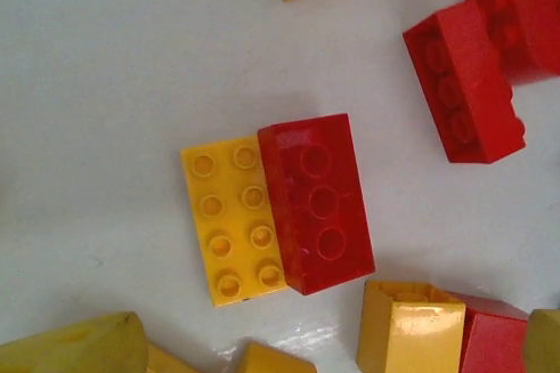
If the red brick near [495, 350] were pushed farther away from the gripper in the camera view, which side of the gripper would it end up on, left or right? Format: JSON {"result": "right"}
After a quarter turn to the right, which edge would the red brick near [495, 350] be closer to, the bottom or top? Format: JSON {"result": "bottom"}
